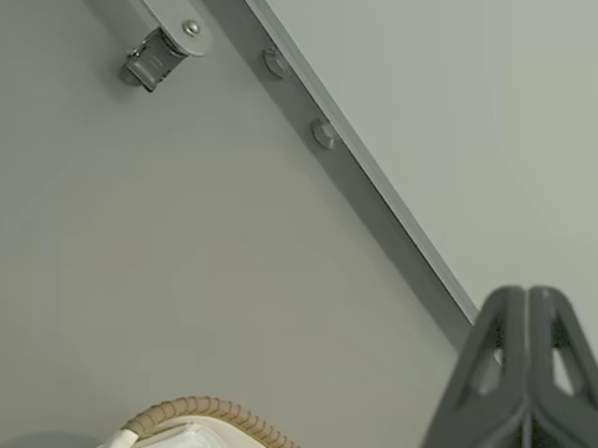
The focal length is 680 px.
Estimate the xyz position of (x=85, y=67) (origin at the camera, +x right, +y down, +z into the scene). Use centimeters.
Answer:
(-18.1, -13.6, 70.4)

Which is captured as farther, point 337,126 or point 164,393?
point 337,126

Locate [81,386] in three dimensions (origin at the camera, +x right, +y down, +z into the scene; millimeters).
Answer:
(-162, 125, 572)

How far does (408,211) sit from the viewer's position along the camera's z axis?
831mm

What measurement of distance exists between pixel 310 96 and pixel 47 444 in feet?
1.71

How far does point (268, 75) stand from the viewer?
0.89m

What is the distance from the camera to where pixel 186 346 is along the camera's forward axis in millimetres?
648

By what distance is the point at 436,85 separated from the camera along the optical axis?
739 mm

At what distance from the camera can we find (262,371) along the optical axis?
69.4cm

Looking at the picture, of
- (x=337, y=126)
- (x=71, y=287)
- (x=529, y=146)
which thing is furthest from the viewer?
(x=337, y=126)

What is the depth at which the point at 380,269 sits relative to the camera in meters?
0.89

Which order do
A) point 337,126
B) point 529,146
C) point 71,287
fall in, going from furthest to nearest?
point 337,126
point 529,146
point 71,287

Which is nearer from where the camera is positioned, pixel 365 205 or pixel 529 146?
pixel 529 146

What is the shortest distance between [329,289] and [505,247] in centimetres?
21.4

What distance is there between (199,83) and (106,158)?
0.534 ft

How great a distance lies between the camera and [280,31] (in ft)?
2.61

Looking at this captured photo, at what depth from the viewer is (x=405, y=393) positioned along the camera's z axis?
32.66 inches

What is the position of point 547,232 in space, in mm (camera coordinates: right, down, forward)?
(283, 4, 761)

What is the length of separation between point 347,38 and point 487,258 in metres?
0.29

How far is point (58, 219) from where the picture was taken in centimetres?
62.1

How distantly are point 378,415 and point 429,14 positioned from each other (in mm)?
438

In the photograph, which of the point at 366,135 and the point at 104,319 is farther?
the point at 366,135

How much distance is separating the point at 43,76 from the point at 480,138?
40.7 centimetres
